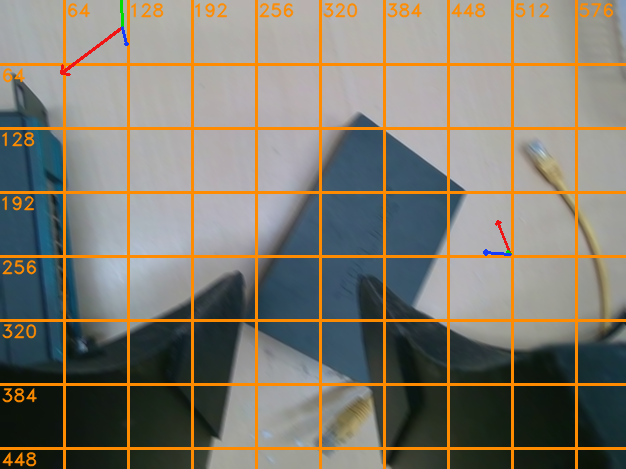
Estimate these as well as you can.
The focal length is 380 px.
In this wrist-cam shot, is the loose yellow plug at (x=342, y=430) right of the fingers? yes
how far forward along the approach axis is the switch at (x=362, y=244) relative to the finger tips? Looks like 7.2 cm.
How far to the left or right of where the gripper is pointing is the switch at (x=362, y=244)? It's 3.6 cm right.
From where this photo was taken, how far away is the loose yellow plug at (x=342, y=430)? It's roughly 22.9 cm from the lens.
